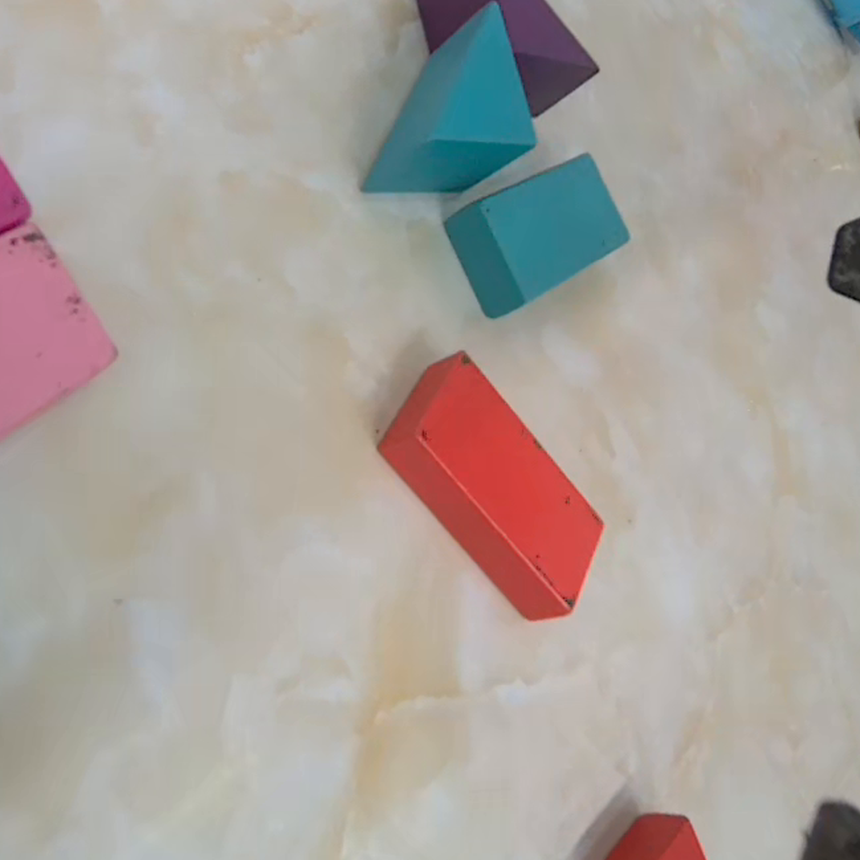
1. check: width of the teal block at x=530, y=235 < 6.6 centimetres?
yes
